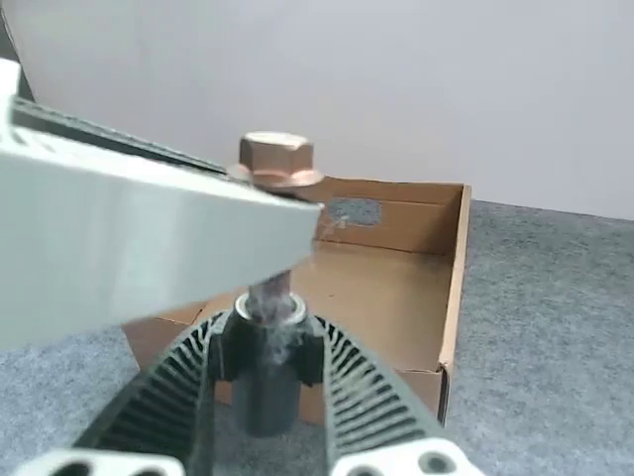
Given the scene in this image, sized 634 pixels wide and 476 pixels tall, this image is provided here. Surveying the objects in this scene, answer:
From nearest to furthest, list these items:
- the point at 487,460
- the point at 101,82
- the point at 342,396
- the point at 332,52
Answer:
the point at 342,396 < the point at 487,460 < the point at 332,52 < the point at 101,82

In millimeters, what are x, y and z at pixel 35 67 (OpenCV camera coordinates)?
(-394, -232, 609)

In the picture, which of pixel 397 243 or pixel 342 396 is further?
pixel 397 243

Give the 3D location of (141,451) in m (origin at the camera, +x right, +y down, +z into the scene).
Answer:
(-0.031, 0.036, 0.077)

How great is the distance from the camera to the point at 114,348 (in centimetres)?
30.7

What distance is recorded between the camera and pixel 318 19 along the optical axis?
17.04 inches

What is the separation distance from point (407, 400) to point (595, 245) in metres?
0.363

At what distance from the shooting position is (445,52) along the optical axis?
0.408 metres

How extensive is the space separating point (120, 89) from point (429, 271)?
0.458m

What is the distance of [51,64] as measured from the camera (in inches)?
23.44

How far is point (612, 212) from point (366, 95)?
10.30 inches

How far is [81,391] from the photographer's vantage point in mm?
279

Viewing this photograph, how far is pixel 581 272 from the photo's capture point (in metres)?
0.351

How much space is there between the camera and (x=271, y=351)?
0.109 m

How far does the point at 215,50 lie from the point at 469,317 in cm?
38.6

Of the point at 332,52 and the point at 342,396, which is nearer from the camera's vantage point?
the point at 342,396

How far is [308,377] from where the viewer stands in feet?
0.377
